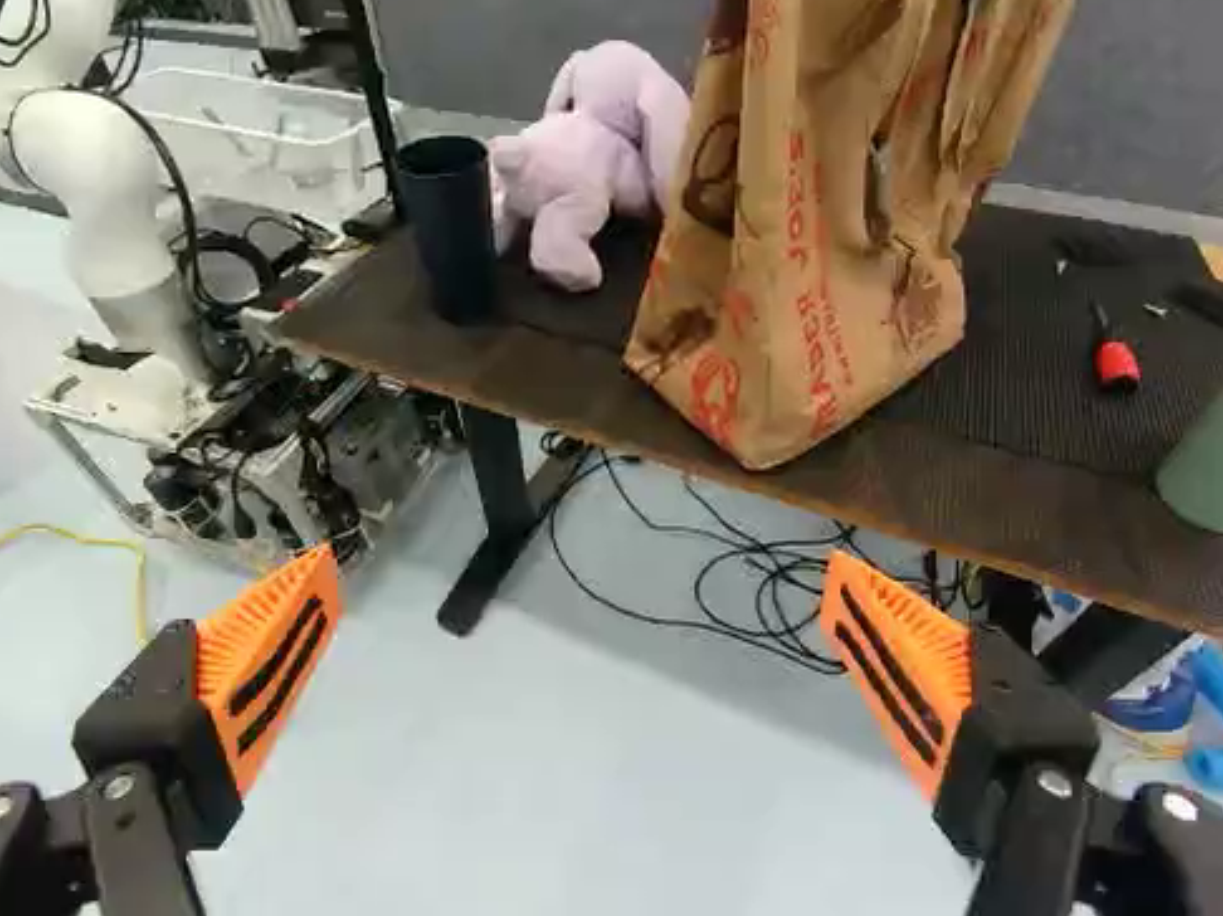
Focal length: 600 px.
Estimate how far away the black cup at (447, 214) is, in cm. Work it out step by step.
Real size ~ 18.2 cm
Edge pixels: (440, 136), (459, 324)
Size in pixels = sqrt((459 - 440)**2 + (324 - 136)**2) = 189 px
Depth = focal length * real size / size in pixels = 600 * 18.2 / 189 = 57.8 cm
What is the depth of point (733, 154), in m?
0.403
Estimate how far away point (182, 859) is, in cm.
9.3
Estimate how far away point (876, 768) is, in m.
0.876
